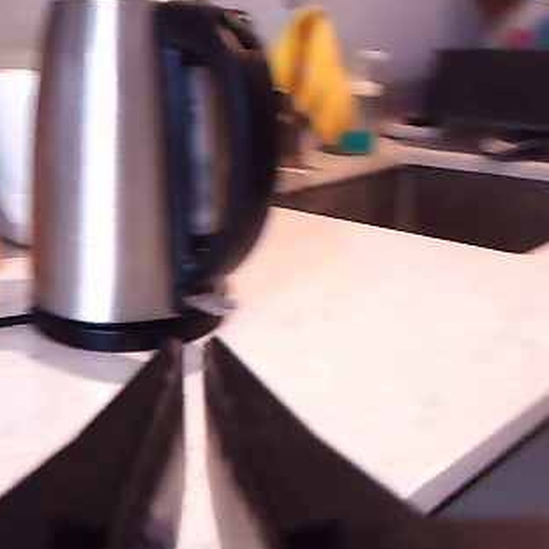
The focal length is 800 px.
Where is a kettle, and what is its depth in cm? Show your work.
Location: (127, 269)
Edge pixels: (34, 163), (276, 163)
Size in the image = 276 − 34 = 242 px
Real size ≈ 16.6 cm
Distance = focal length × real size / size in the image = 800 × 16.6 / 242 = 54.9 cm
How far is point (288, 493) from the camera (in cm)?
8.3
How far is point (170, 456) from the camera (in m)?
0.107
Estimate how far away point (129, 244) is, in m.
0.530
